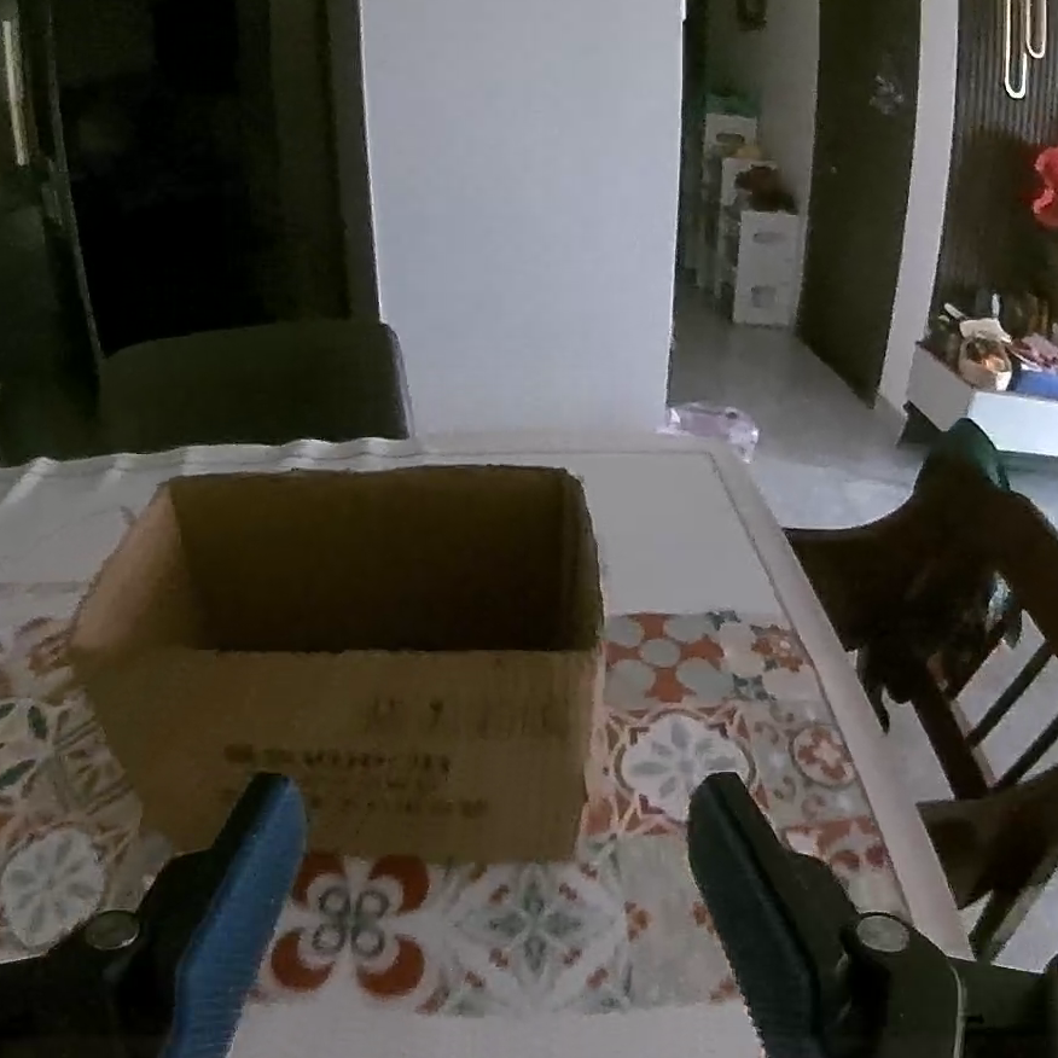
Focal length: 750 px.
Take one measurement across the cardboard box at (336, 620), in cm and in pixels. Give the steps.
Physical size ≈ 19.9 cm
Edge pixels: (336, 472), (336, 849)
Apparent size = 849 − 472 = 377 px
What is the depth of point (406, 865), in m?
0.369
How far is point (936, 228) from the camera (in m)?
1.956
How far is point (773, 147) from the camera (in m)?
3.192
